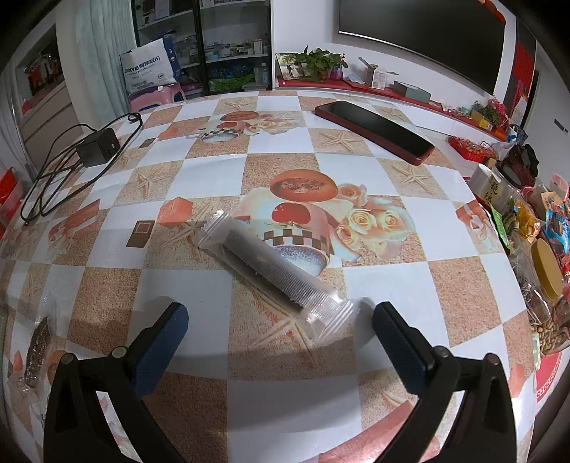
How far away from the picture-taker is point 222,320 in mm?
100

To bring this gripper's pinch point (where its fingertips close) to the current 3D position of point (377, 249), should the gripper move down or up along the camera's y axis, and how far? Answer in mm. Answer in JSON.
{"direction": "up", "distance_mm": 31}

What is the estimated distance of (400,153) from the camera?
7.21 inches

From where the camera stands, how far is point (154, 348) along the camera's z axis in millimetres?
65

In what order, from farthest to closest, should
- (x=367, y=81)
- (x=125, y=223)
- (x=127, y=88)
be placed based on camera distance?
1. (x=367, y=81)
2. (x=127, y=88)
3. (x=125, y=223)

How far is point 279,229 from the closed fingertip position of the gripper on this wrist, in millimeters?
43

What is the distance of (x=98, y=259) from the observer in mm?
118

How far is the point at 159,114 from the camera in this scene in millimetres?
259

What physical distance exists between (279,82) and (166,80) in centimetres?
67.0

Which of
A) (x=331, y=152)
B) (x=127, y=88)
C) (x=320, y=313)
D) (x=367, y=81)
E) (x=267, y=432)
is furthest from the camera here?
(x=367, y=81)

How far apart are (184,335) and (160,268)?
1.78 inches

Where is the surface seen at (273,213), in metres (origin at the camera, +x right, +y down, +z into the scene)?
(-0.004, -0.019, 0.139)

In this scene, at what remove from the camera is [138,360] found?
2.12 inches

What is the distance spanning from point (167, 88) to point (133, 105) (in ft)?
0.693

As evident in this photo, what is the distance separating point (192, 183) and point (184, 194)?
0.043 feet

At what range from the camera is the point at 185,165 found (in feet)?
0.570

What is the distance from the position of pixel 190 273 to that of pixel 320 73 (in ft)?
5.031

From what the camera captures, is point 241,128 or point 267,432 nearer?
point 267,432

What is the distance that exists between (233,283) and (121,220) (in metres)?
0.109

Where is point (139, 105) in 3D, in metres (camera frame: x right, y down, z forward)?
(-0.736, -0.718, 0.799)

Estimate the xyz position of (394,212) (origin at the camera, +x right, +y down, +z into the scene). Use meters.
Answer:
(0.081, -0.022, 0.141)

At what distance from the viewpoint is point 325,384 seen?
3.25 inches

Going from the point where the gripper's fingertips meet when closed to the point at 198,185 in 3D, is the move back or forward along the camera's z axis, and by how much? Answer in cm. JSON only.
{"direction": "forward", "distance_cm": 2.6}

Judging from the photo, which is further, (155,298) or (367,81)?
(367,81)

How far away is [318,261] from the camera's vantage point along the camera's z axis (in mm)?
119

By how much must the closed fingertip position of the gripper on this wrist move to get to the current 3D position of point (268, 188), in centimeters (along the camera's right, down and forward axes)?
(-0.8, -7.3, 2.2)
